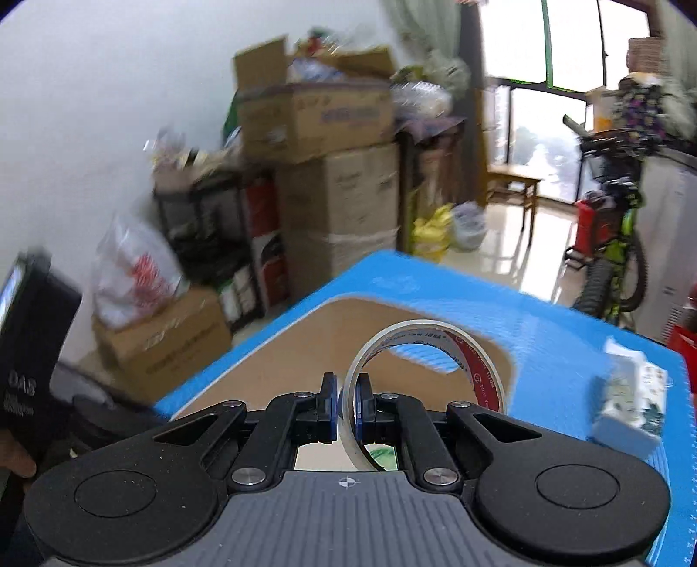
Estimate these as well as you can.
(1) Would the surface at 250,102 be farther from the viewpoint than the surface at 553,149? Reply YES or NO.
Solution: NO
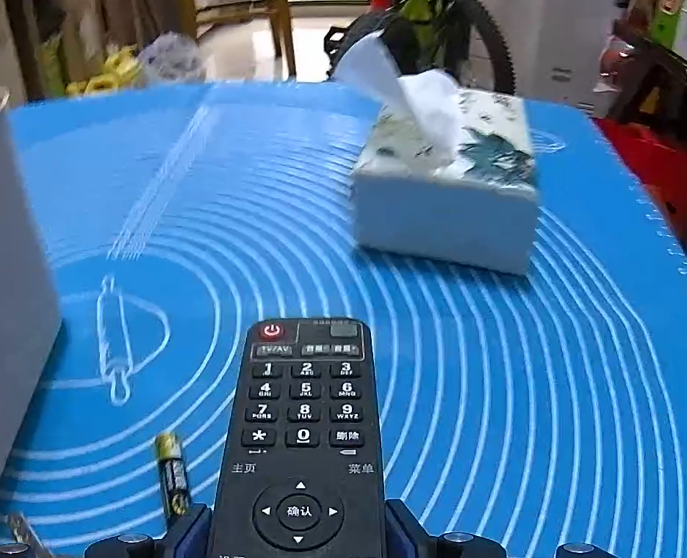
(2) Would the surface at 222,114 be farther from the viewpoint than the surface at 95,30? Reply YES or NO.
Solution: NO
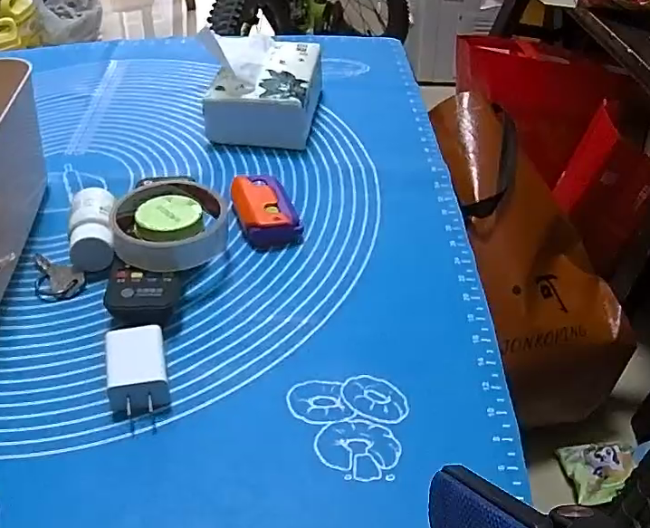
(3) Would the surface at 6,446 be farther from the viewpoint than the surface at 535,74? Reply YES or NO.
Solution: NO
